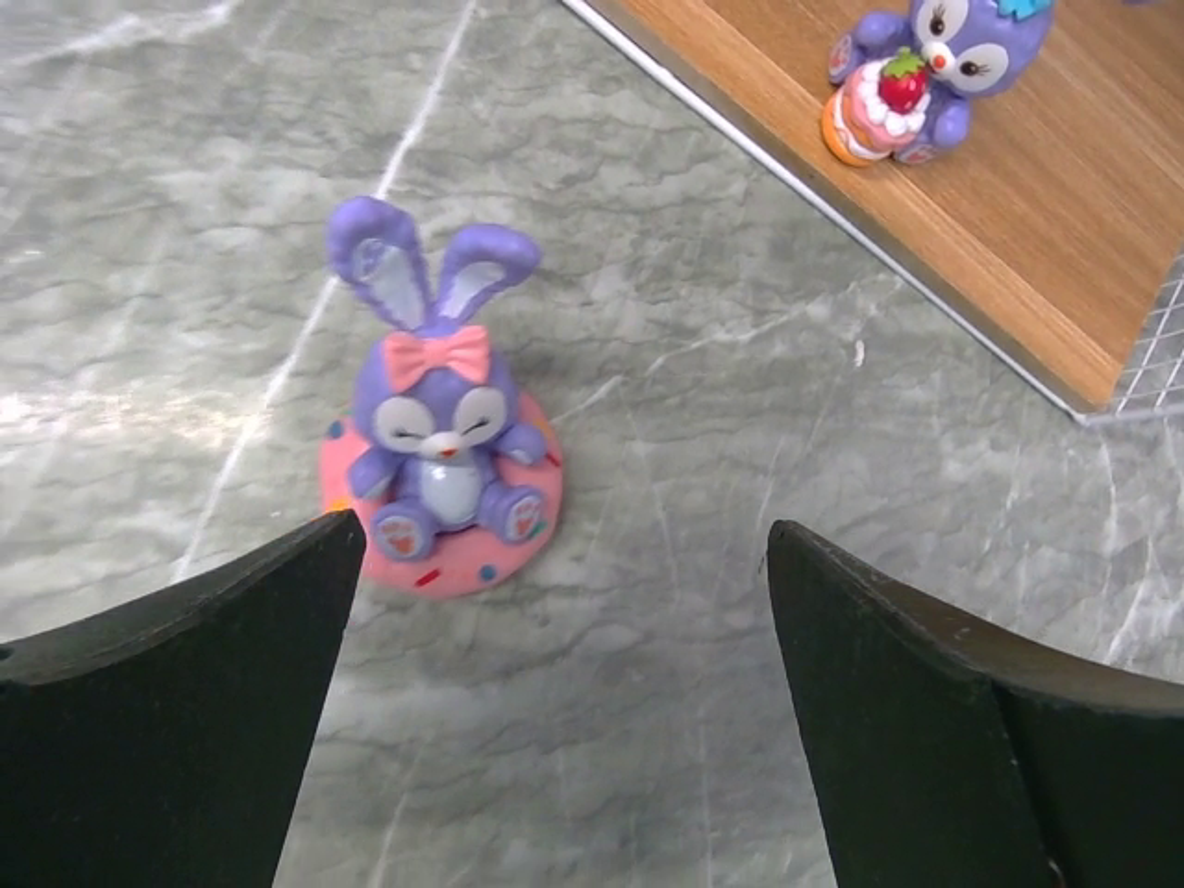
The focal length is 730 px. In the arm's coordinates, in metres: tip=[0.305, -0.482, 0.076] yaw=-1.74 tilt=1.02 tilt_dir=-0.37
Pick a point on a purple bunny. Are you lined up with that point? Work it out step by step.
Purple bunny: at (433, 389)
Going straight down, the gripper lands at: (527, 533)
Gap right in the picture ≈ -0.025 m
Gap up in the picture ≈ 0.030 m
Picture right, in the arm's axes = (cos(yaw), sin(yaw)) = (cos(-1.74), sin(-1.74)) = (-0.168, -0.986)
Picture up, in the arm's axes = (-sin(yaw), cos(yaw)) = (0.986, -0.168)
Move = gap right × picture right + gap up × picture up = -0.025 × (-0.168, -0.986) + 0.030 × (0.986, -0.168) = (0.034, 0.020) m
New position = tip + move = (0.305, -0.482) + (0.034, 0.020) = (0.339, -0.462) m
Length of the move = √(0.034² + 0.020²) = 0.039 m
Lined up (within 0.02 m)? 0.039 ≥ 0.02, so no
